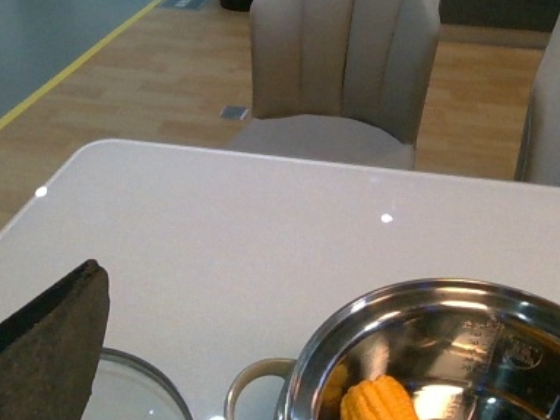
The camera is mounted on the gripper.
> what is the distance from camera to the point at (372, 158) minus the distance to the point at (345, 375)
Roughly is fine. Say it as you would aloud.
one hundred three centimetres
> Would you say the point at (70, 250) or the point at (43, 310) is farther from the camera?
the point at (70, 250)
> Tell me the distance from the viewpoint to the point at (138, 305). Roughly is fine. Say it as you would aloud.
sixty centimetres
